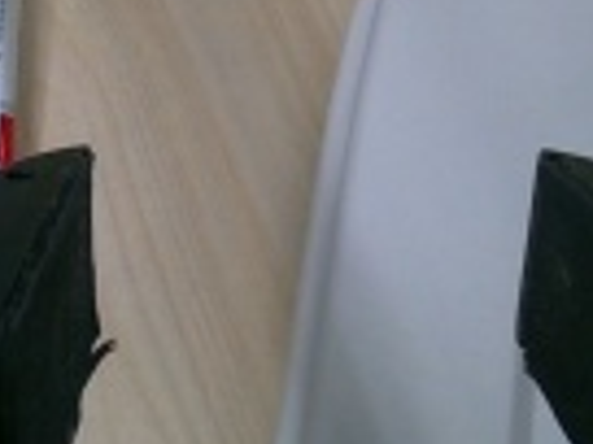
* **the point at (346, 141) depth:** 17.7 centimetres
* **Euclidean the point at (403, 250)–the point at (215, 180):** 5.0 centimetres
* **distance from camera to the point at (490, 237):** 16.7 centimetres
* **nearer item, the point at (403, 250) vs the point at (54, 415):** the point at (54, 415)
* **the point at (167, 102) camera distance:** 20.4 centimetres
